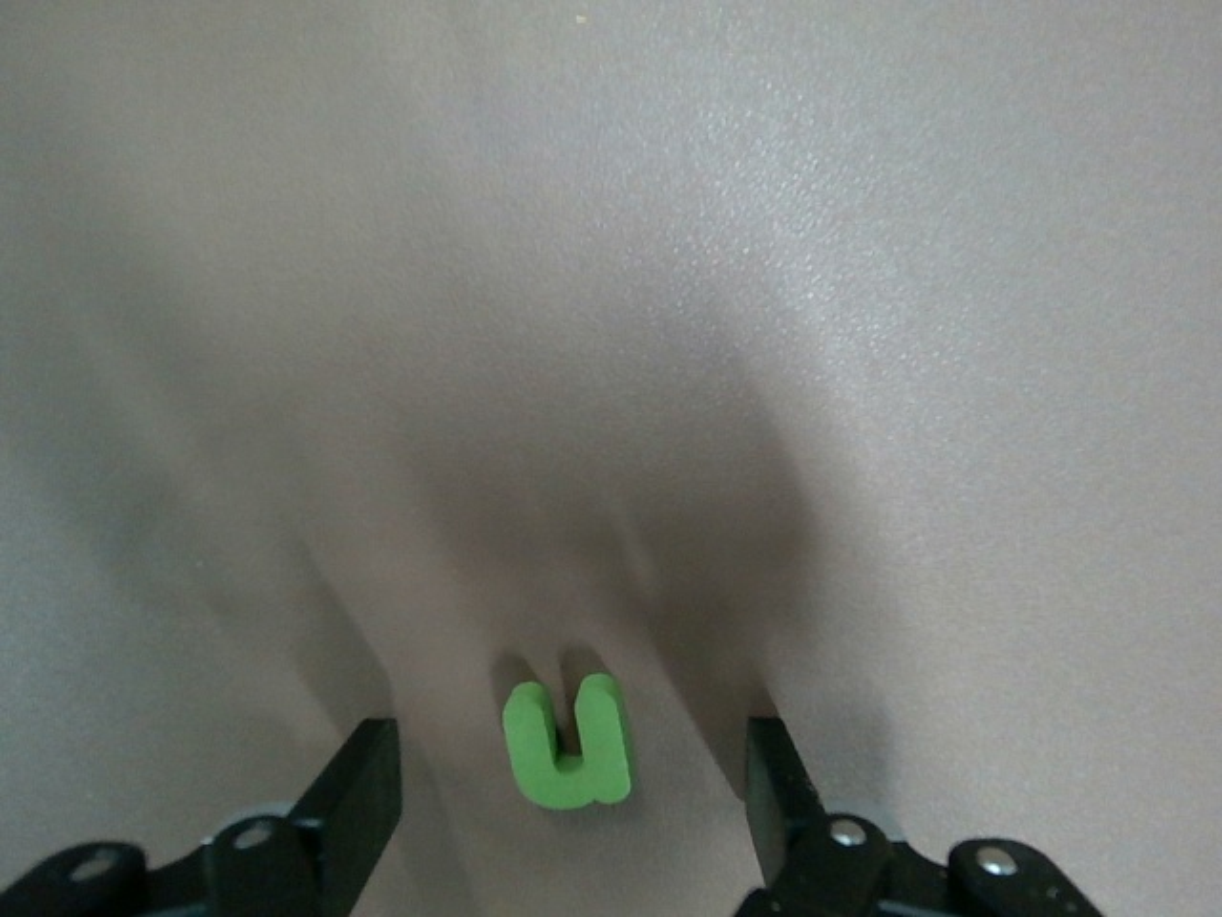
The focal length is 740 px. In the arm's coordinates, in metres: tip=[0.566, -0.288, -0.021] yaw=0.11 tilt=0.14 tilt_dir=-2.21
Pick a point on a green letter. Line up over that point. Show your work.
Green letter: at (566, 780)
Spot straight below the gripper: (570, 746)
Offset right in the picture ≈ 0.001 m
Offset up in the picture ≈ 0.002 m
Picture right, in the arm's axes = (cos(yaw), sin(yaw)) = (cos(0.11), sin(0.11)) = (0.994, 0.110)
Picture up, in the arm's axes = (-sin(yaw), cos(yaw)) = (-0.110, 0.994)
Move = offset right × picture right + offset up × picture up = 0.001 × (0.994, 0.110) + 0.002 × (-0.110, 0.994) = (0.001, 0.002) m
New position = tip + move = (0.566, -0.288) + (0.001, 0.002) = (0.567, -0.286) m
Length of the move = √(0.001² + 0.002²) = 0.002 m
Lined up to begin with (within 0.02 m)? 0.002 < 0.02, so yes
